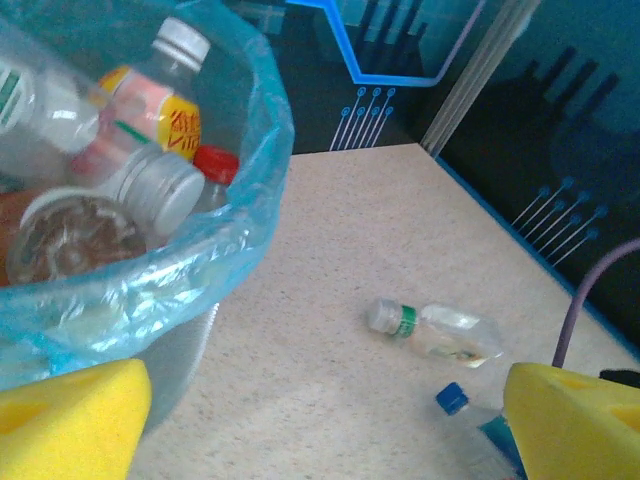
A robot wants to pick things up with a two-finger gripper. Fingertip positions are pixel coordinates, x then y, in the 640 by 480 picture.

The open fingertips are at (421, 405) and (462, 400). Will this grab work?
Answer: Yes

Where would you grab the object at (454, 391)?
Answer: [[424, 393], [462, 412]]

